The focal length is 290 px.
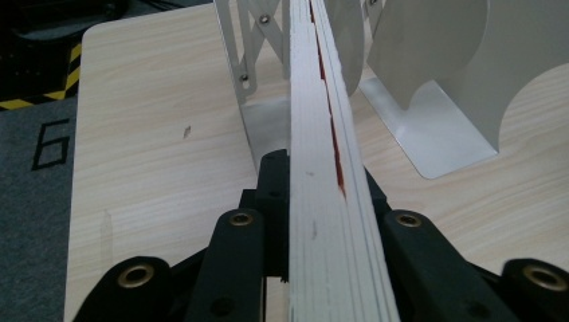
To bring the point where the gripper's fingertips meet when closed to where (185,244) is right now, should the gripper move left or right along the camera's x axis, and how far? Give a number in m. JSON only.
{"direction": "left", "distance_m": 0.091}

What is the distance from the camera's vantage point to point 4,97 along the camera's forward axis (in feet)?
3.42

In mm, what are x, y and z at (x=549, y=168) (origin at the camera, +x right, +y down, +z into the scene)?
(253, 7, 276)

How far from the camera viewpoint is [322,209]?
0.234ft

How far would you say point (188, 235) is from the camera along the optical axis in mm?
245

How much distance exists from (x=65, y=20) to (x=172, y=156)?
145.6cm

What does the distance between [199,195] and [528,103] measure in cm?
36.1

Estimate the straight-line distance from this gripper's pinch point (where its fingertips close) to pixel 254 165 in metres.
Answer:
0.17

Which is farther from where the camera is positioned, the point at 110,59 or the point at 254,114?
the point at 110,59

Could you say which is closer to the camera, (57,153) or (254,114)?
(254,114)

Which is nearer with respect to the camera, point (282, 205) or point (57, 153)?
point (282, 205)

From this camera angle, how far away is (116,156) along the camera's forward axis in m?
0.28

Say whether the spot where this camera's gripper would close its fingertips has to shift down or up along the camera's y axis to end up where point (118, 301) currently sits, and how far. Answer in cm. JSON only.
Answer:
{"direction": "down", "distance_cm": 2.0}

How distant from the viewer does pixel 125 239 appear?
24.3 cm

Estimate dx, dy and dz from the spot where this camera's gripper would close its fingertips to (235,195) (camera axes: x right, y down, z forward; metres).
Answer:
(-0.054, 0.023, 0.150)

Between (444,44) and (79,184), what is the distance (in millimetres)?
333

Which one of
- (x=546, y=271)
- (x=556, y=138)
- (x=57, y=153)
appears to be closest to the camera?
(x=546, y=271)

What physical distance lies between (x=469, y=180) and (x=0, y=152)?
52.48 inches

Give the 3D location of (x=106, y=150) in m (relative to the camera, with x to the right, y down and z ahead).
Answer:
(-0.177, -0.010, 0.288)

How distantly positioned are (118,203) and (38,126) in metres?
1.08

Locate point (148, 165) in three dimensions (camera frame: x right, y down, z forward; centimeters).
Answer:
(-13.1, 0.4, 27.9)

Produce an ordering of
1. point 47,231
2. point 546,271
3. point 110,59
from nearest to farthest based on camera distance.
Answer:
1. point 546,271
2. point 110,59
3. point 47,231

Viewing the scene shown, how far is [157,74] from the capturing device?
1.123 feet

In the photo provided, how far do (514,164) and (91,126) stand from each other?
426 mm

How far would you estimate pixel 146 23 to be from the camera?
1.279ft

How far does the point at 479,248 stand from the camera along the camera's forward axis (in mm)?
238

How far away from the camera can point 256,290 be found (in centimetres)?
5.4
